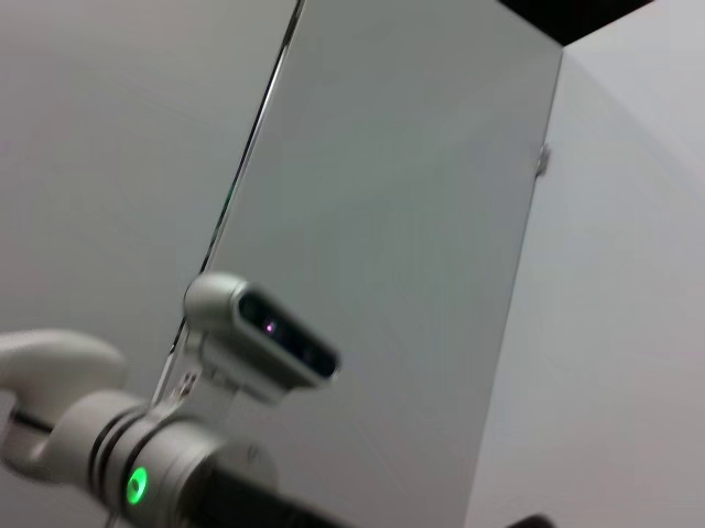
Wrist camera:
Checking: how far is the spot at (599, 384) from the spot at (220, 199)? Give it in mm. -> 448
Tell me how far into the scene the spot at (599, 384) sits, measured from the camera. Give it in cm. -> 71.8
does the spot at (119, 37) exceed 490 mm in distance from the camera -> Yes
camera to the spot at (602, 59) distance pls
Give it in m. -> 0.901
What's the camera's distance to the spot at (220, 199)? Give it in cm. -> 70.0
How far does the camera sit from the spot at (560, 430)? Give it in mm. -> 733
